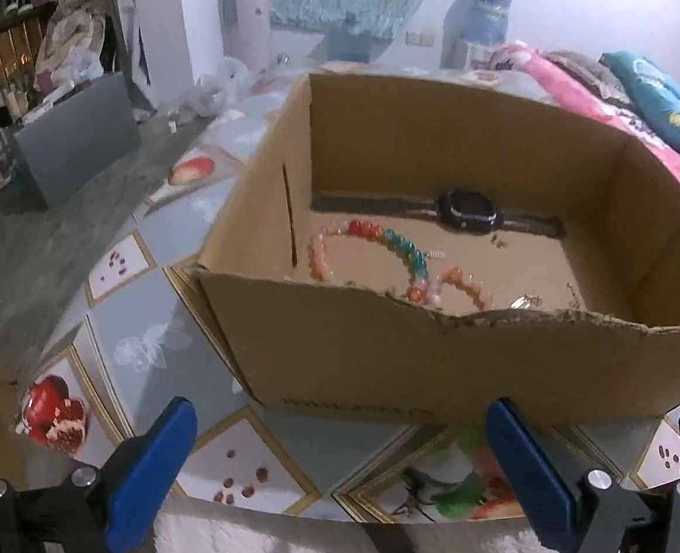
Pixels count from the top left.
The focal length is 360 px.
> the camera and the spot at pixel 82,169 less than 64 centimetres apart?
no
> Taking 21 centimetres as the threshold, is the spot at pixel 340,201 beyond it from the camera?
yes
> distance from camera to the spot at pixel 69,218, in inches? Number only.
43.2
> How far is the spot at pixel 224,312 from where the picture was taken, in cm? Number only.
11.8
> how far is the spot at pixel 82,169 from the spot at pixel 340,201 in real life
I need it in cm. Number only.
149.1
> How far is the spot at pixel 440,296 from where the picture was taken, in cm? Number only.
24.1
